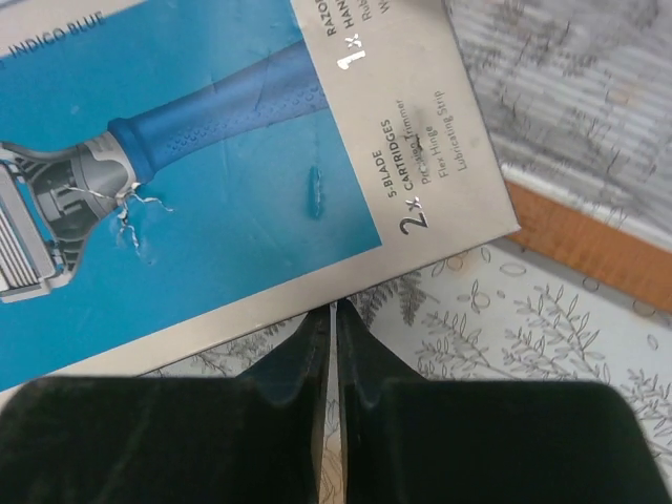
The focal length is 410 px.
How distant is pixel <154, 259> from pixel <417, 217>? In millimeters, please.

They're about 76 millimeters apart.

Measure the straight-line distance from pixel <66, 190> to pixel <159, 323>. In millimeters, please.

Close to 45 millimeters.

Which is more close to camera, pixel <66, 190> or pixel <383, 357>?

Pixel <383, 357> sits closer.

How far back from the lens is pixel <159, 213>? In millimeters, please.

116 millimeters or so.

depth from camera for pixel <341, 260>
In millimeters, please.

Maybe 120 millimeters.

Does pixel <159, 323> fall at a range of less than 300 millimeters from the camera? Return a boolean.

True

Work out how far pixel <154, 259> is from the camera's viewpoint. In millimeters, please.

Depth: 118 millimeters.

